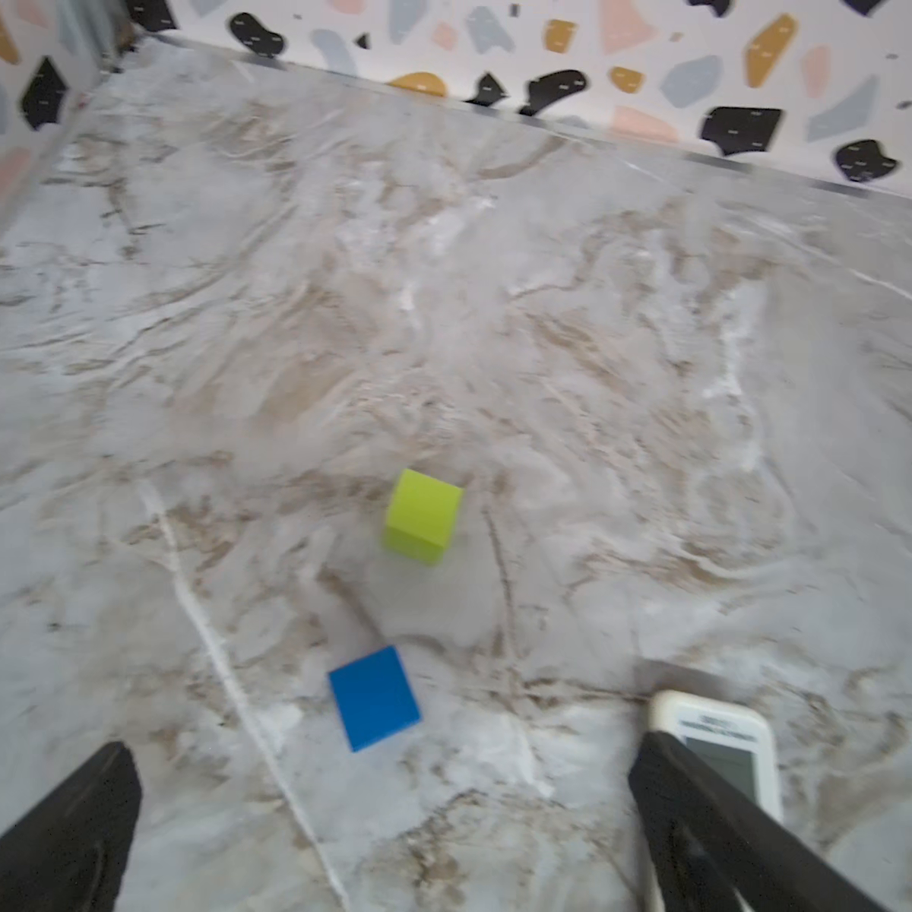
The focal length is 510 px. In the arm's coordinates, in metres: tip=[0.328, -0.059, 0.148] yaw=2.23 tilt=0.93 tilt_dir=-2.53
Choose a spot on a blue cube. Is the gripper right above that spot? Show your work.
Blue cube: at (374, 700)
Going straight down, the gripper lands at: (359, 761)
Error right in the picture: about 0.005 m
Error up in the picture: about 0.021 m
Picture right, in the arm's axes = (cos(yaw), sin(yaw)) = (cos(2.23), sin(2.23)) = (-0.612, 0.790)
Picture up, in the arm's axes = (-sin(yaw), cos(yaw)) = (-0.790, -0.612)
Move = error right * picture right + error up * picture up = 0.005 * (-0.612, 0.790) + 0.021 * (-0.790, -0.612) = (-0.020, -0.009) m
Target = tip + move = (0.328, -0.059) + (-0.020, -0.009) = (0.308, -0.068) m
Length of the move = sqrt((-0.020)^2 + (-0.009)^2) = 0.022 m
Lined up (within 0.02 m)? 0.022 >= 0.02, so no
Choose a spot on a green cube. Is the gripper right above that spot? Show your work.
Green cube: at (423, 517)
Going straight down, the gripper lands at: (359, 761)
Error right in the picture: about 0.027 m
Error up in the picture: about 0.093 m
Picture right, in the arm's axes = (cos(yaw), sin(yaw)) = (cos(2.23), sin(2.23)) = (-0.612, 0.790)
Picture up, in the arm's axes = (-sin(yaw), cos(yaw)) = (-0.790, -0.612)
Move = error right * picture right + error up * picture up = 0.027 * (-0.612, 0.790) + 0.093 * (-0.790, -0.612) = (-0.090, -0.036) m
Target = tip + move = (0.328, -0.059) + (-0.090, -0.036) = (0.238, -0.095) m
Length of the move = sqrt((-0.090)^2 + (-0.036)^2) = 0.097 m
Lined up (within 0.02 m)? 0.097 >= 0.02, so no
